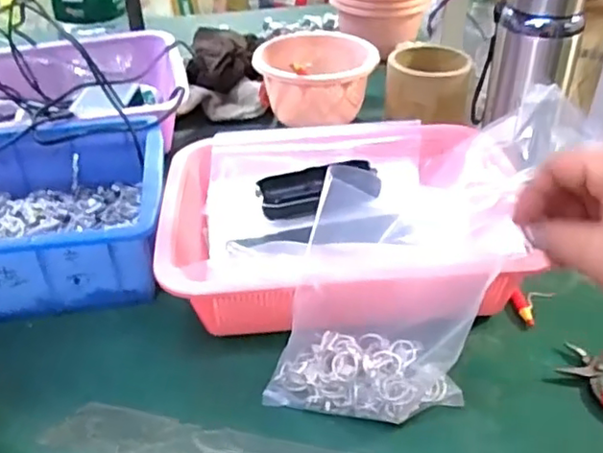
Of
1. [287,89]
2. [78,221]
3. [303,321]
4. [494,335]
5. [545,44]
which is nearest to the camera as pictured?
[303,321]

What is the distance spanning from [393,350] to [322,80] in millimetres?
364

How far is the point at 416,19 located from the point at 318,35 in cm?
19.9

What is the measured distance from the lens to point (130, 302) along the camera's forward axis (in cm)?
54.4

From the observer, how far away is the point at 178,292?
0.448 metres

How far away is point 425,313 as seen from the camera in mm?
424

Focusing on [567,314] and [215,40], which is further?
[215,40]

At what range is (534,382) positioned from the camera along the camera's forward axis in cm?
45.9

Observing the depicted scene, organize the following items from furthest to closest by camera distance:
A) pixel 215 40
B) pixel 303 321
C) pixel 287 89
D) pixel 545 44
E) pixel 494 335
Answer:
pixel 215 40 > pixel 287 89 > pixel 545 44 > pixel 494 335 > pixel 303 321

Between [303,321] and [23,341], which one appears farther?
[23,341]

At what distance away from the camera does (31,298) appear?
1.720ft

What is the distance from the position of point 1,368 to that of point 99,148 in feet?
0.844

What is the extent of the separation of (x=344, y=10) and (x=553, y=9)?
0.435 metres

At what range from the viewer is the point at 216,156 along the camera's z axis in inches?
23.71

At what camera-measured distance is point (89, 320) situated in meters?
0.534

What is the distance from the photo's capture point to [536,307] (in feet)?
1.684

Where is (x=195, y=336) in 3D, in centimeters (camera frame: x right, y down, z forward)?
(-8.6, 8.9, 50.6)

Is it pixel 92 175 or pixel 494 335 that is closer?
pixel 494 335

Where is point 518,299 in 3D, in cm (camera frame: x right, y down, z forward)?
(18.1, 6.1, 51.7)

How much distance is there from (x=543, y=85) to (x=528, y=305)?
19.5 cm

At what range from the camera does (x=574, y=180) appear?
292 mm

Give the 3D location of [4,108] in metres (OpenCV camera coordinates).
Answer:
(-0.375, -0.149, 0.793)

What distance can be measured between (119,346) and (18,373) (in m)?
0.076
